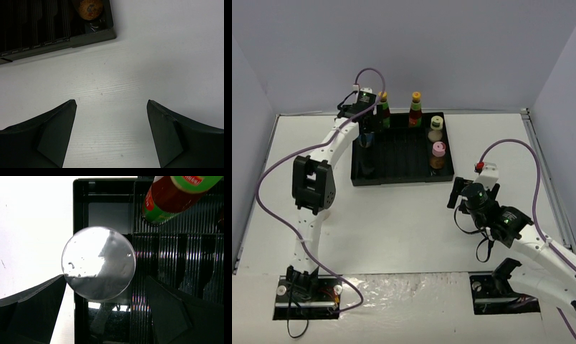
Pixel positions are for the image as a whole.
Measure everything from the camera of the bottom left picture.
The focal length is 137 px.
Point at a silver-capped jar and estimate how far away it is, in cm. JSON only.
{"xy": [98, 267], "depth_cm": 9.9}
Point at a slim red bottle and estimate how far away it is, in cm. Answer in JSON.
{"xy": [168, 200], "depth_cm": 13.7}
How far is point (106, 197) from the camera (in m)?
0.240
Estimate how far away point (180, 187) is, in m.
0.114
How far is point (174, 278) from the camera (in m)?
0.238
